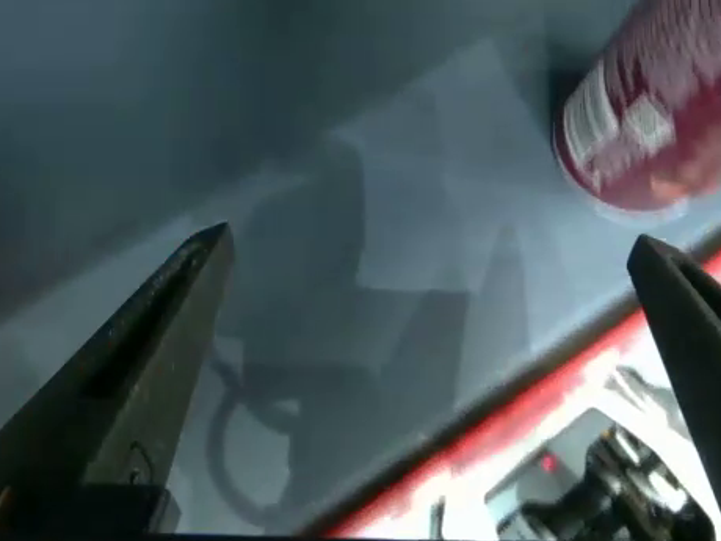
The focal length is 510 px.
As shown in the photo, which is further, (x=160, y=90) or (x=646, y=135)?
(x=160, y=90)

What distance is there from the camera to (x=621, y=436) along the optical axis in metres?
0.846

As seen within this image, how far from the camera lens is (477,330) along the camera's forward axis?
7.77 inches

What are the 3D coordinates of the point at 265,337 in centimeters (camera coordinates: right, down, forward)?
(-3.6, 2.6, 20.0)

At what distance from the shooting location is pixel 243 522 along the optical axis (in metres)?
0.187

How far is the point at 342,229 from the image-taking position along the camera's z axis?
0.206m

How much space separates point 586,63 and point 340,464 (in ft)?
0.632

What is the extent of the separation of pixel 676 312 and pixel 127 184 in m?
0.197

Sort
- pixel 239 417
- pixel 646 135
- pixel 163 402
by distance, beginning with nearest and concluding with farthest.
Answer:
pixel 163 402, pixel 646 135, pixel 239 417

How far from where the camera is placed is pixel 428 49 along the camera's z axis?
0.218 m

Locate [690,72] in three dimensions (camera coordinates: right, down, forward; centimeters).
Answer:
(8.3, -5.0, 12.5)

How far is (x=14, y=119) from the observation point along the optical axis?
21.9 centimetres

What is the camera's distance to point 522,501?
2.691 ft

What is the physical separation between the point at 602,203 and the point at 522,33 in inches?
3.21

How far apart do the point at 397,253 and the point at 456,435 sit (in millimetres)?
73

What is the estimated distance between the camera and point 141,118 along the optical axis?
0.217 metres

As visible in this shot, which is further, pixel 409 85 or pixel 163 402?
pixel 409 85

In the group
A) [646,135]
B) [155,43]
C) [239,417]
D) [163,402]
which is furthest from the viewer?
[155,43]

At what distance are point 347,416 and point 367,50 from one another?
150 mm

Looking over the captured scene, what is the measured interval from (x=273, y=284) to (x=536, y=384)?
10.9 centimetres

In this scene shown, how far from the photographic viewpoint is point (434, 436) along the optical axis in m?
0.191

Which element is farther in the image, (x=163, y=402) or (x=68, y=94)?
(x=68, y=94)

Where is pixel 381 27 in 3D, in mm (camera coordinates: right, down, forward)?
(9, -104, 221)
